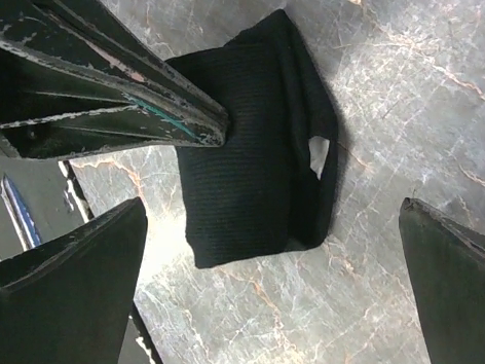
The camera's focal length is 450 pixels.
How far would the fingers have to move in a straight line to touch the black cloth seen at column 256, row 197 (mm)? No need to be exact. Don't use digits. twenty-seven millimetres
